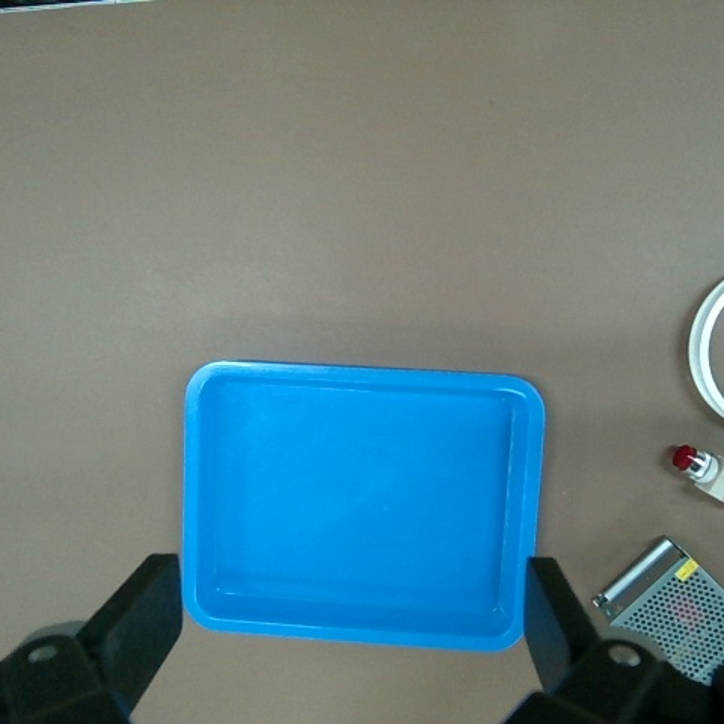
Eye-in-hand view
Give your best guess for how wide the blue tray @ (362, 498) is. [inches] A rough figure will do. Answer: 13 inches
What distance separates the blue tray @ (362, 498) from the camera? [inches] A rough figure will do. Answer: 23 inches
